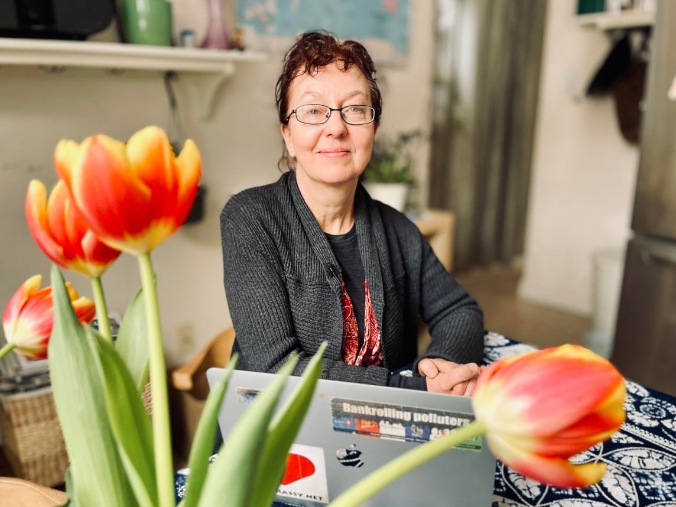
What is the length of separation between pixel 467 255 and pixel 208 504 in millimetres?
3843

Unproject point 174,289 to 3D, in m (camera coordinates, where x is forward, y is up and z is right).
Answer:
(2.16, -0.14, -0.65)

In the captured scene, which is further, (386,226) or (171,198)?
(386,226)

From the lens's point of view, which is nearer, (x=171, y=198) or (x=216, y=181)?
(x=171, y=198)

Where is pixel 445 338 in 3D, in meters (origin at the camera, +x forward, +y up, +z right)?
(1.11, -0.17, 0.22)

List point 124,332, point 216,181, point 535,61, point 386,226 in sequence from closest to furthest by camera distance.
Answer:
point 124,332 → point 386,226 → point 216,181 → point 535,61

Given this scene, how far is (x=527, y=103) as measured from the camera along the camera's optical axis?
399cm

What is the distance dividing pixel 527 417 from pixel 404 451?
0.29m

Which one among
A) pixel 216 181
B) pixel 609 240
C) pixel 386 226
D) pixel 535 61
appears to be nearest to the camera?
pixel 386 226

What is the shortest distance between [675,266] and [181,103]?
2028 mm

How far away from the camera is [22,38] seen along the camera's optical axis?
58.9 inches

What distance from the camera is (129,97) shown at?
6.27 ft

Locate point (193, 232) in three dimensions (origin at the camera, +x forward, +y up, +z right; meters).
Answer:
(2.17, 0.08, -0.58)

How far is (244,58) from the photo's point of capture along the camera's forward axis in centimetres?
186

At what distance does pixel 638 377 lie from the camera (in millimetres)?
2389

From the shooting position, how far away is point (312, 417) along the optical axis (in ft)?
1.91

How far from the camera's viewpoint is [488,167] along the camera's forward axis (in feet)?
13.0

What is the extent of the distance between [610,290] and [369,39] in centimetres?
178

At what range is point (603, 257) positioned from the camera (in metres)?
2.93

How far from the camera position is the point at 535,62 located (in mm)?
3944

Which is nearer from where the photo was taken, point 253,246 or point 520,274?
point 253,246

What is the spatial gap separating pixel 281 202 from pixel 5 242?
1.11m

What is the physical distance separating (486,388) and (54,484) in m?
1.75
